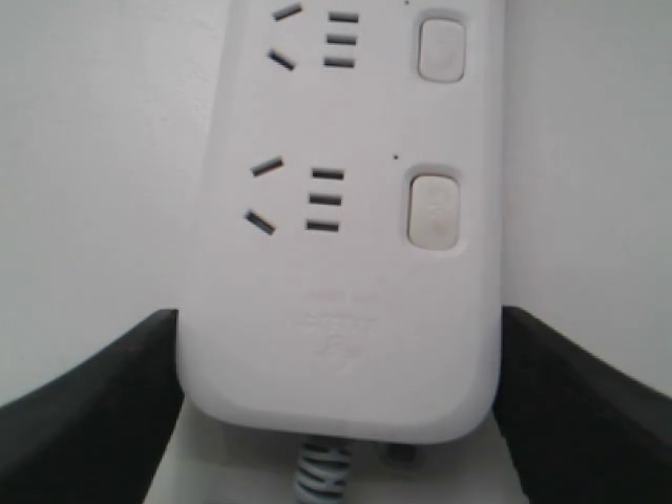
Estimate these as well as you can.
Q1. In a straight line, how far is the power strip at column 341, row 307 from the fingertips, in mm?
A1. 18 millimeters.

